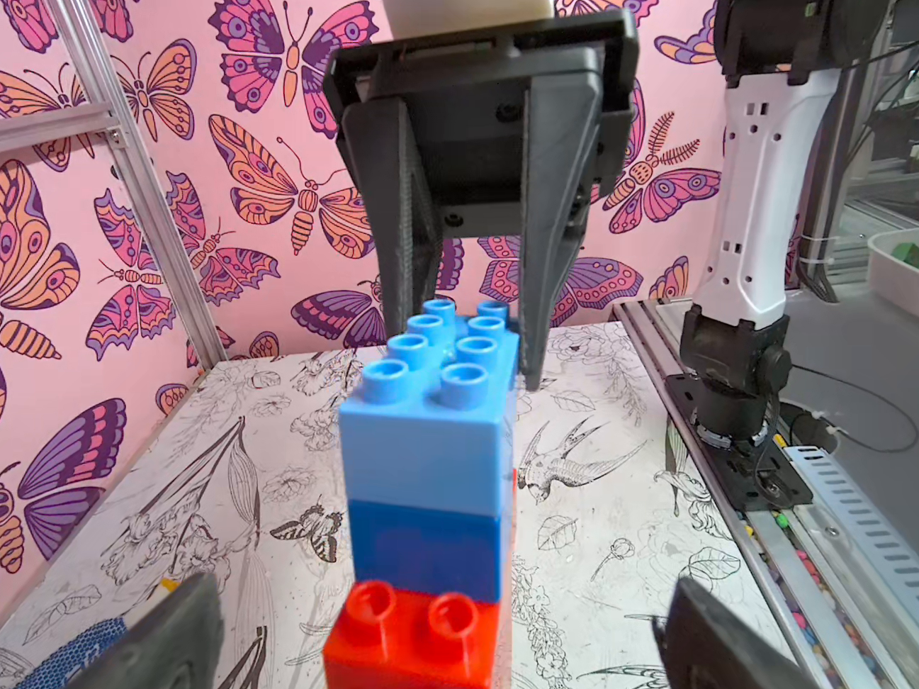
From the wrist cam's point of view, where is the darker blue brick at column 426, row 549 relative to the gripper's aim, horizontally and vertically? Left: 0.1 inches; up: 0.5 inches
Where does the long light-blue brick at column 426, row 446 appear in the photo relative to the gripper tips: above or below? Above
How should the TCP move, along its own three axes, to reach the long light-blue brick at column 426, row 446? Left: 0.1 inches; up: 1.3 inches; forward: 0.2 inches
